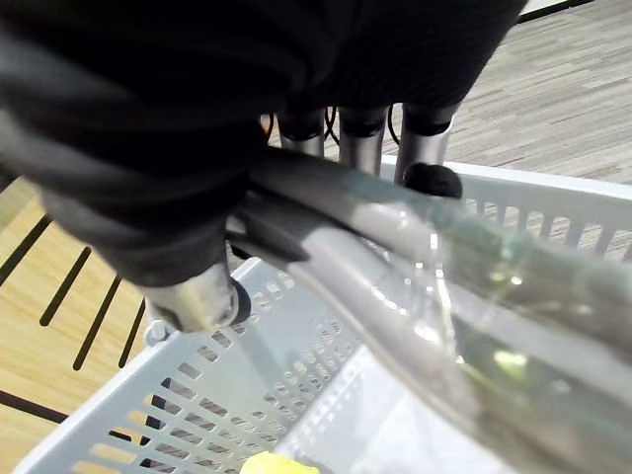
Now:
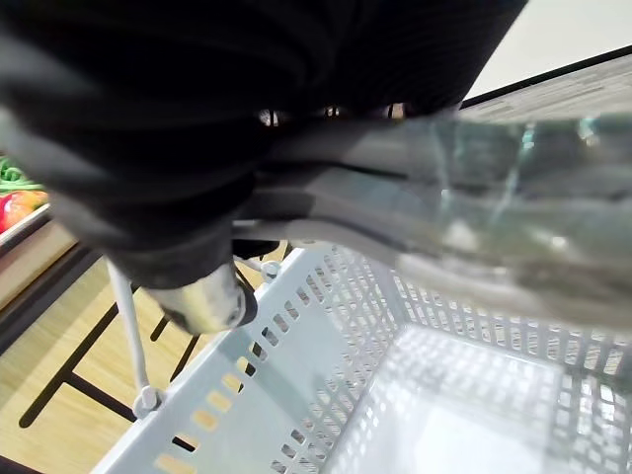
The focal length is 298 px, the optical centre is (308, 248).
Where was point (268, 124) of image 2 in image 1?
on the gripper
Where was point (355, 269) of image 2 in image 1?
hidden
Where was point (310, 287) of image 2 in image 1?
hidden
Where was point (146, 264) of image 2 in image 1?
on the gripper
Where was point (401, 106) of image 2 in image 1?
on the gripper
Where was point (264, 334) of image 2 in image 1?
hidden
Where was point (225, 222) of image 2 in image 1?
on the gripper
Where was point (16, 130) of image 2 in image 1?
on the gripper
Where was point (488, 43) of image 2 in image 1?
on the gripper
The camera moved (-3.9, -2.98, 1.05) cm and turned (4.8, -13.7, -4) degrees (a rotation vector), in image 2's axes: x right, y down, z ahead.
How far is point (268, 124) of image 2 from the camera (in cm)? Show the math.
Same point in image 1: it moves with the camera, so can't triangulate
Depth ≈ 7.2 cm
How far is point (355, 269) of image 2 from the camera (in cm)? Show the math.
Same point in image 1: hidden, so can't triangulate
Depth ≈ 30.2 cm
